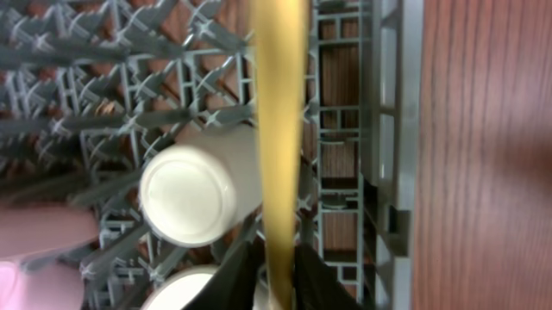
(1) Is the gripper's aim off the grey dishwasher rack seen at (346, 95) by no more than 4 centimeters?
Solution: nope
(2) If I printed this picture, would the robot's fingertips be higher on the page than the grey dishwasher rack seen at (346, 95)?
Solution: Nope.
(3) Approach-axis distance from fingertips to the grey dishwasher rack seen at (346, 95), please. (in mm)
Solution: Roughly 166 millimeters.
